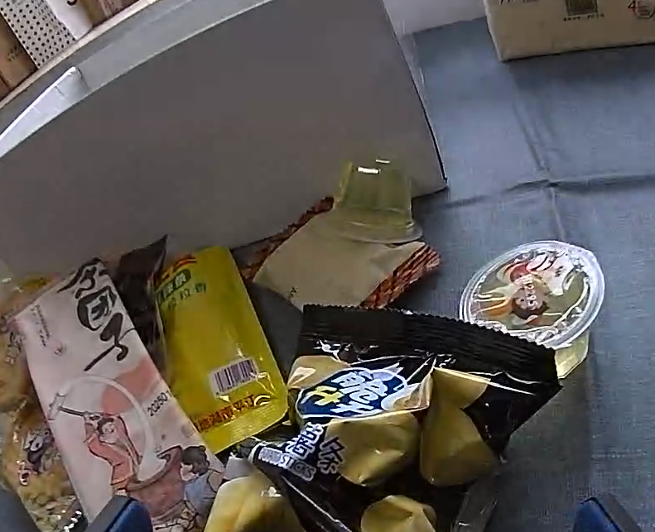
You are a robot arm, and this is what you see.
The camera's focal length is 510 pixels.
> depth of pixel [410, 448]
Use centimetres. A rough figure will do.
12 centimetres.
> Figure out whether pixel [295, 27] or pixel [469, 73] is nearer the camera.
Pixel [295, 27].
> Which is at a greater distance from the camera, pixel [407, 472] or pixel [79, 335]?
Pixel [79, 335].
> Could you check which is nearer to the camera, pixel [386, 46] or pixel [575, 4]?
Pixel [386, 46].
